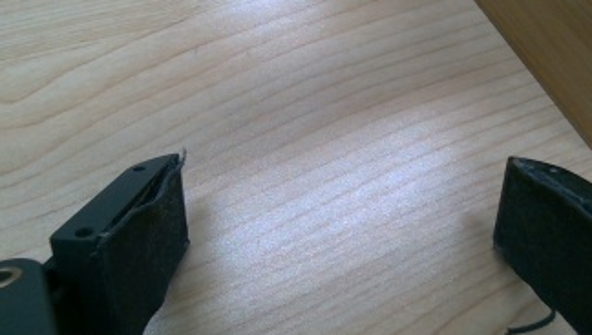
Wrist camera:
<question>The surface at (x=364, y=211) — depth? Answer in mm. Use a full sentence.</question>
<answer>The depth of the surface at (x=364, y=211) is 105 mm.</answer>
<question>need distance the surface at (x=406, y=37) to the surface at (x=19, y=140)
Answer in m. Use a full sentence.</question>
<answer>The surface at (x=19, y=140) lies at a distance from the surface at (x=406, y=37) of about 0.123 m.</answer>
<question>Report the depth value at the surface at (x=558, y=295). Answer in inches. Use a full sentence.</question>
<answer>The surface at (x=558, y=295) is at a depth of 2.9 in.</answer>
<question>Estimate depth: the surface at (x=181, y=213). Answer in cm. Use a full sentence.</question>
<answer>The estimated depth of the surface at (x=181, y=213) from the camera is 8.7 cm.</answer>
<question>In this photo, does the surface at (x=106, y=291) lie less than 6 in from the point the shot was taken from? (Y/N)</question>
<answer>Y</answer>
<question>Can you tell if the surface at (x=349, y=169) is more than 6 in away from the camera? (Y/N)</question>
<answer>N</answer>
